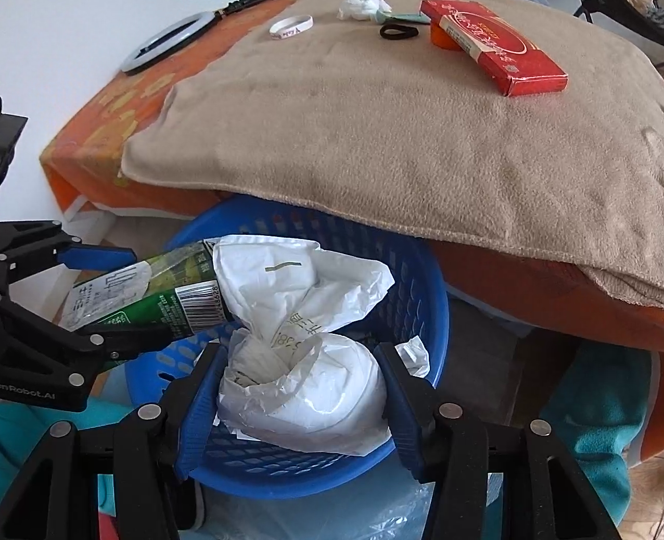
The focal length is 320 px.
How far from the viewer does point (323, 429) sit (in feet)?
0.299

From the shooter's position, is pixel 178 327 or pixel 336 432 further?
pixel 178 327

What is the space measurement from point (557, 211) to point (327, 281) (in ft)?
0.445

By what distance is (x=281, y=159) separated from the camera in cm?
20.1

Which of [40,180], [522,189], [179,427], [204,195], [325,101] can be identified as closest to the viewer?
[179,427]

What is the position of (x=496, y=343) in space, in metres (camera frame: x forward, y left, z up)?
(0.399, -0.232, -0.102)

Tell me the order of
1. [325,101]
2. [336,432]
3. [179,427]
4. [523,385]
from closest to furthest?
[179,427] < [336,432] < [325,101] < [523,385]

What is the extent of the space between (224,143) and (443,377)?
0.375 metres

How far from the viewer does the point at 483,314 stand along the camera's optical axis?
0.420 m

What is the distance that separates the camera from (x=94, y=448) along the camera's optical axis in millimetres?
56

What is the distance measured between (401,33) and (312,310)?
0.308 m

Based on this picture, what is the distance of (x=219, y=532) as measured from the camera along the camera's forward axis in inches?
12.71

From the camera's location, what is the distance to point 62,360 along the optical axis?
103 millimetres

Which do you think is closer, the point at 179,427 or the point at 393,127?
the point at 179,427

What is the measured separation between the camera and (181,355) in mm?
278

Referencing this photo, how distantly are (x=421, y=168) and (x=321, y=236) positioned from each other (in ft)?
0.509

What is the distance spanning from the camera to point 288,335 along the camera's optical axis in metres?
0.121

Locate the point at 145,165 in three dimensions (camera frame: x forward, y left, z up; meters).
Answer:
(0.253, 0.173, 0.099)

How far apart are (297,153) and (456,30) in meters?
0.181

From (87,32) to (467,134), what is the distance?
0.874 m

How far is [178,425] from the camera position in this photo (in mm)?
66

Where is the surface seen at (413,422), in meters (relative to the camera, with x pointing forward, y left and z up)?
(0.074, -0.022, -0.039)

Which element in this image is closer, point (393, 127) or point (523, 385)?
point (393, 127)
